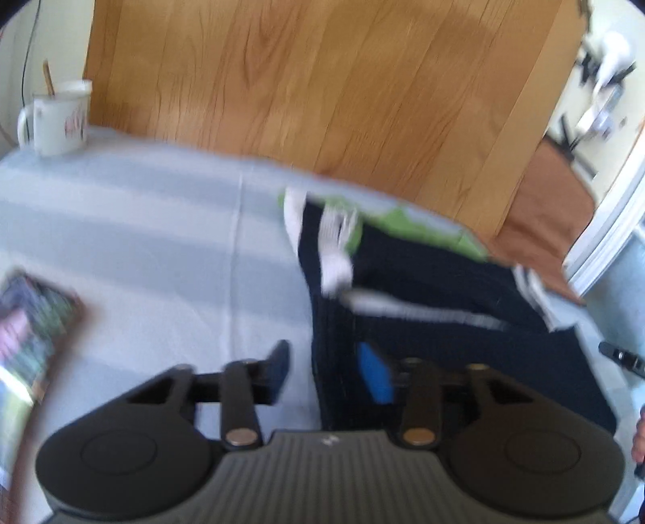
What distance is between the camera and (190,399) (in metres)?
0.076

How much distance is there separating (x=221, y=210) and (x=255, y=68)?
19.6cm

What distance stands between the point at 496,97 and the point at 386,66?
7.09 inches

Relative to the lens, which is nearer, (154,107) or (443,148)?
(154,107)

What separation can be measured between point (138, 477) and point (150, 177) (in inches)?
14.35

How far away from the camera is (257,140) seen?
1.242 ft

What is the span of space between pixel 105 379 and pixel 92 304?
0.064 metres

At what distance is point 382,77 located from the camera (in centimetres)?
33.6

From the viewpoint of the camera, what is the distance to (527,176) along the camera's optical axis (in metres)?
0.440

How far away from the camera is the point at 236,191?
356 millimetres

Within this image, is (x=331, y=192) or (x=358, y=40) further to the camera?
(x=331, y=192)

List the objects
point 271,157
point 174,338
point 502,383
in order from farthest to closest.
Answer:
1. point 271,157
2. point 174,338
3. point 502,383

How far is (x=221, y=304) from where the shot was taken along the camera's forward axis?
0.228 metres

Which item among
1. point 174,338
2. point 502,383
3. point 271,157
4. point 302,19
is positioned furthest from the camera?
point 271,157

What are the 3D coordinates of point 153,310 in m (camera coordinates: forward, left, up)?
(0.197, 0.131, -0.029)

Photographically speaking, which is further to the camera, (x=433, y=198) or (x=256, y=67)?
(x=433, y=198)

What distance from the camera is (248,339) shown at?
0.215 m

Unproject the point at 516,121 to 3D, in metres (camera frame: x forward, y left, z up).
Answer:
(0.371, -0.305, 0.246)

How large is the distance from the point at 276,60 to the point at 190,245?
26.1cm

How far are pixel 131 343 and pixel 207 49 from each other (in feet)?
1.173

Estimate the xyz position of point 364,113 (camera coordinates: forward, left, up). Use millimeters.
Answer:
(368, -49, 216)

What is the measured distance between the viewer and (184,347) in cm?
18.9

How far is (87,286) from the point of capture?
0.596 ft
